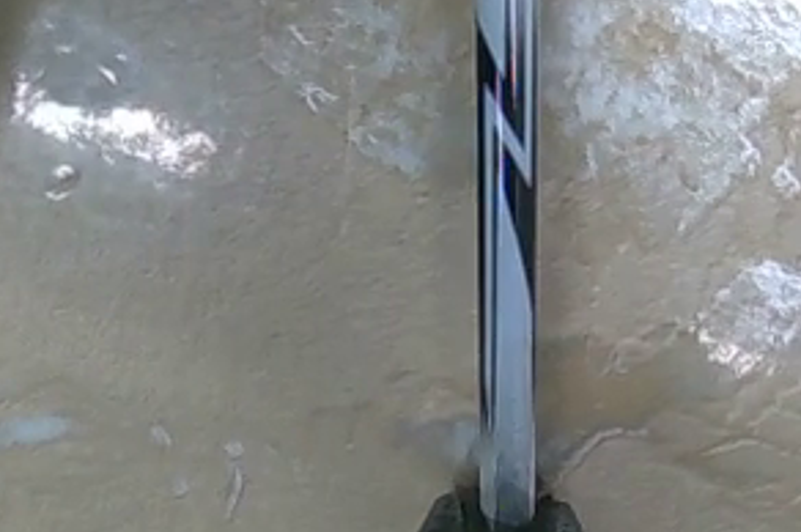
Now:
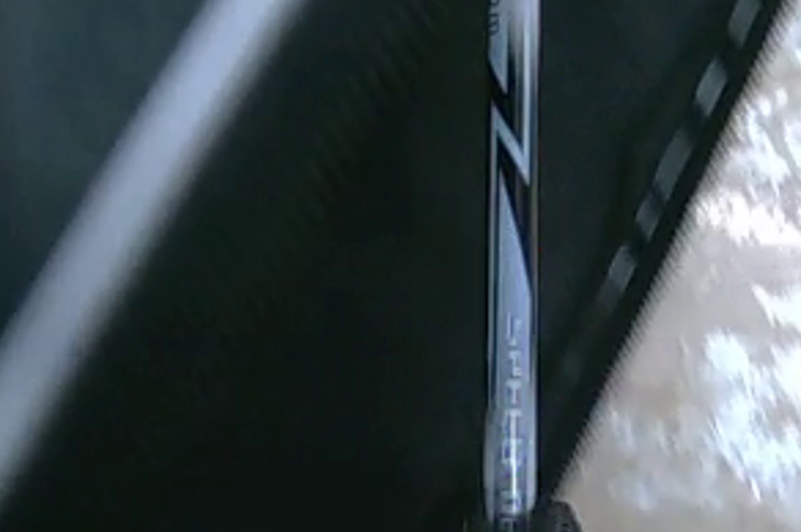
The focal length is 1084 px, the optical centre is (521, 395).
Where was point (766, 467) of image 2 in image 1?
[614, 124]
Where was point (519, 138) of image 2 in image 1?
moved
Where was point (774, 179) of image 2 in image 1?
out of view
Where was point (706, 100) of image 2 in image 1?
out of view
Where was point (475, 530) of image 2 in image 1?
on the gripper
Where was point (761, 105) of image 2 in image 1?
out of view
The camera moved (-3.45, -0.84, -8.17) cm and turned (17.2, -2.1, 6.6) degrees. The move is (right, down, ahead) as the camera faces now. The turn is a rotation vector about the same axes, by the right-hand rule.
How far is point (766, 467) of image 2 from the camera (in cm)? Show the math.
In image 1: (614, 124)
Lens distortion: small
With the camera's turn undone = (614, 124) rotated by (-17.2, 2.1, -6.6) degrees = (639, 443)
Shift in x = 639 - 766 = -127 px
Pixels from centre = 639 - 521 = 118 px
Depth = (focal length * move right - pixels from centre * move ahead) / shift = (1084 * (-3.45) - 118 * (-8.17)) / (-127) = (-3739.8 - (-964.06)) / (-127) = -2775.74 / (-127) = 21.9 cm
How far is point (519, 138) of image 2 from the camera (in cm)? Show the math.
In image 1: it moved, so can't triangulate
Depth by eye ~ 12.7 cm
